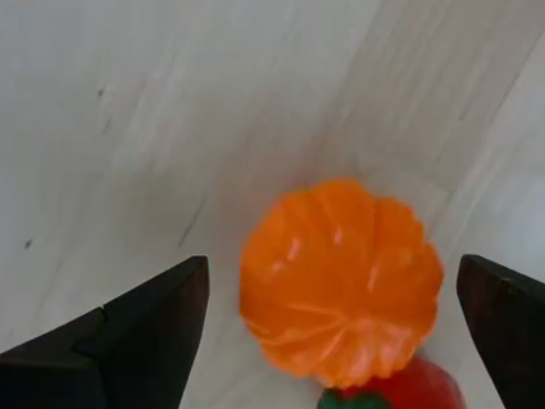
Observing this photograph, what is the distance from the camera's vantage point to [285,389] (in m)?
0.129

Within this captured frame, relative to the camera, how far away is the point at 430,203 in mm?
122

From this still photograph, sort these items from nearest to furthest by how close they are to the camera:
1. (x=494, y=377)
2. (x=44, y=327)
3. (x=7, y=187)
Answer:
(x=44, y=327), (x=494, y=377), (x=7, y=187)

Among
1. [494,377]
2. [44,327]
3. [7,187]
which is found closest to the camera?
[44,327]

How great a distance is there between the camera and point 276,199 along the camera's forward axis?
11.8cm

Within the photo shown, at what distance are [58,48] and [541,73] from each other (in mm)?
133

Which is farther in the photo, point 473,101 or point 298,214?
point 473,101

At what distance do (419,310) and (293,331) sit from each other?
0.093 feet

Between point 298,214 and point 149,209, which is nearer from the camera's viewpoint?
point 298,214

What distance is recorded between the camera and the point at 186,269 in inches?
3.99

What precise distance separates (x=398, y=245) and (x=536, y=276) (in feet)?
0.229

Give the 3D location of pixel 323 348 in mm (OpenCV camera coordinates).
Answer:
(11, 30, 86)

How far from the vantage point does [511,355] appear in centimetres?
8.3

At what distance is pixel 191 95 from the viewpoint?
11.0 cm

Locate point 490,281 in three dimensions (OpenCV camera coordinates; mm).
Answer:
(48, 17, 90)

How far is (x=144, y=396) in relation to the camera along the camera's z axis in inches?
3.21

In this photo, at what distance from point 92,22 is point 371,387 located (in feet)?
0.375

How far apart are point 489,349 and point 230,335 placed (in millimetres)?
70

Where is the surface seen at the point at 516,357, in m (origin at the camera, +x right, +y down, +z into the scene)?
(0.049, 0.031, 0.082)

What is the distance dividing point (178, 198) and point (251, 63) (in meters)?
0.041

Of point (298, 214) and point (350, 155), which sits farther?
point (350, 155)

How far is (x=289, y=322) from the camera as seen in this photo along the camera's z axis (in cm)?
8.7

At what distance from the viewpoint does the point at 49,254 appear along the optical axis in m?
0.115
